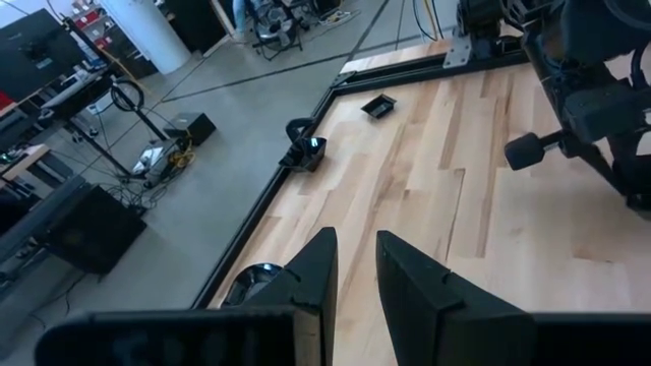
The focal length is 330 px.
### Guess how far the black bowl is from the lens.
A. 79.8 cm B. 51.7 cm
B

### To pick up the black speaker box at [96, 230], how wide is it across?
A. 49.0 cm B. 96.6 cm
A

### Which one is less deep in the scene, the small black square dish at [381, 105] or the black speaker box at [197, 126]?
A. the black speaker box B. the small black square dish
B

